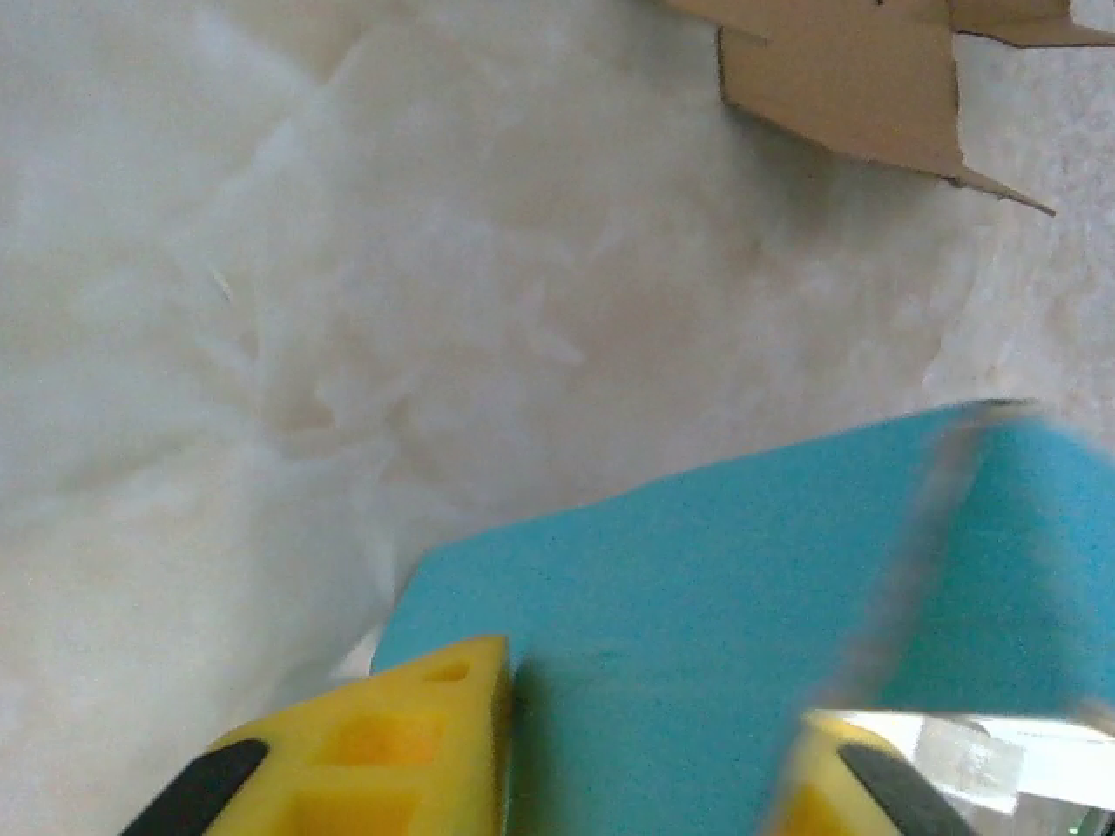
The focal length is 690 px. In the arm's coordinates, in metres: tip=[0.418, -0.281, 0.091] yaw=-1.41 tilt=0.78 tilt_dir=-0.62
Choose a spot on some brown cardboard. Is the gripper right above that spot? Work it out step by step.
Brown cardboard: pixel (849, 74)
Spot straight below the gripper: (363, 593)
Offset right in the image ~ 0.176 m
Offset up in the image ~ 0.176 m
Image right, in the arm's axes = (cos(yaw), sin(yaw)) = (cos(-1.41), sin(-1.41)) = (0.160, -0.987)
Image up, in the arm's axes = (-sin(yaw), cos(yaw)) = (0.987, 0.160)
Move = offset right * image right + offset up * image up = 0.176 * (0.160, -0.987) + 0.176 * (0.987, 0.160) = (0.202, -0.146) m
New position = tip + move = (0.418, -0.281) + (0.202, -0.146) = (0.620, -0.427) m
Length of the move = sqrt(0.202**2 + (-0.146)**2) = 0.249 m
Lined up (within 0.02 m)? 0.249 >= 0.02, so no
